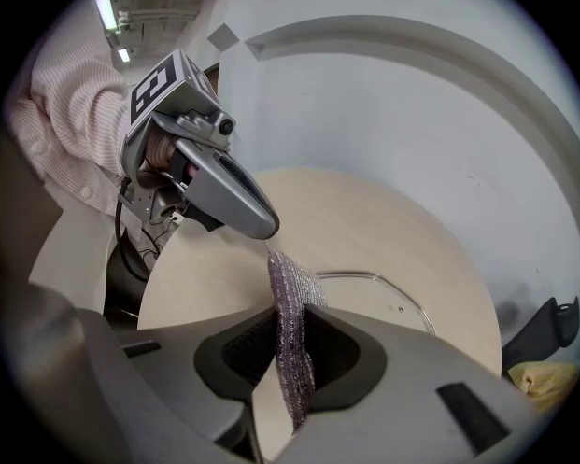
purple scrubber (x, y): [290, 295]
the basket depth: no basket in view
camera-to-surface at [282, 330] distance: 93 mm
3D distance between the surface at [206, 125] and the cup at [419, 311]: not in frame
